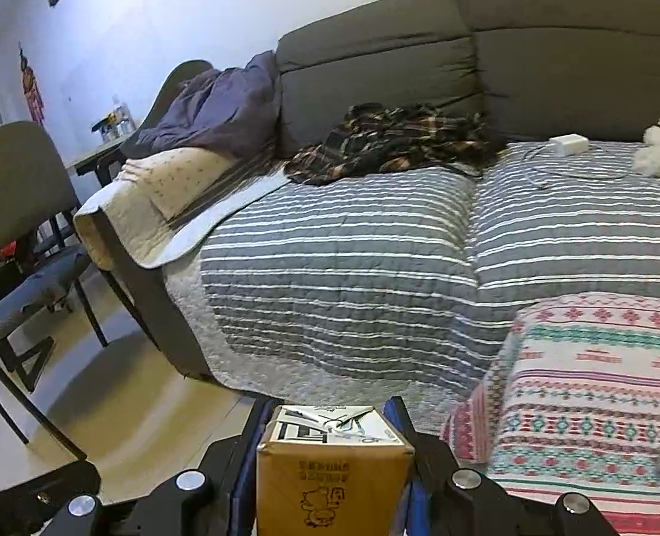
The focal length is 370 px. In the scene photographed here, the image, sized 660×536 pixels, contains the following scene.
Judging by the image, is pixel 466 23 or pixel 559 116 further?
pixel 466 23

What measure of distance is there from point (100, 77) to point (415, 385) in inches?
84.90

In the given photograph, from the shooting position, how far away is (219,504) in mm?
67

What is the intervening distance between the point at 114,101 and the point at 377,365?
195.5 centimetres

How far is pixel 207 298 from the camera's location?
23.71 inches

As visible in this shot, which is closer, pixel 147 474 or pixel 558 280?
pixel 558 280

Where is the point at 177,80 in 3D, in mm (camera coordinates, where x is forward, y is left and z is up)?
(936, 439, 568)

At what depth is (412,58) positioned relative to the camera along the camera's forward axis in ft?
2.560

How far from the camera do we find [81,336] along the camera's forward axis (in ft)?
4.568

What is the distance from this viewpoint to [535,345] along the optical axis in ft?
0.895

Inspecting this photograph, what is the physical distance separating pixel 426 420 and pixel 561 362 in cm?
29.4

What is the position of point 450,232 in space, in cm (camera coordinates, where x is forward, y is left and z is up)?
(41.8, -13.9, 4.4)

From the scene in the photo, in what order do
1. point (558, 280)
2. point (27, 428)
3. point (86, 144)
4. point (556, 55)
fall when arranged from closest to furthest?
1. point (558, 280)
2. point (556, 55)
3. point (27, 428)
4. point (86, 144)

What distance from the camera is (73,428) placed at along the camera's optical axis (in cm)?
84.6

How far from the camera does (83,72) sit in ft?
5.342

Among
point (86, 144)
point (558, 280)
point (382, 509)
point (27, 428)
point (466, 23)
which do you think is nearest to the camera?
point (382, 509)

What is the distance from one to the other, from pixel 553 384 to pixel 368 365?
284mm

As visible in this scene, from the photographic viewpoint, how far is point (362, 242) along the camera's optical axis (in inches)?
17.46

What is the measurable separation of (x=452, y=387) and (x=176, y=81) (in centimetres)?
105.5

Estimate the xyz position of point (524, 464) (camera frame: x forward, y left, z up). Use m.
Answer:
(0.190, -0.126, -0.121)

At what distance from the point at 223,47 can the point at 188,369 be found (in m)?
1.155

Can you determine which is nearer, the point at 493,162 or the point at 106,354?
the point at 493,162

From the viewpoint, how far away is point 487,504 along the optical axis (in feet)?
0.206
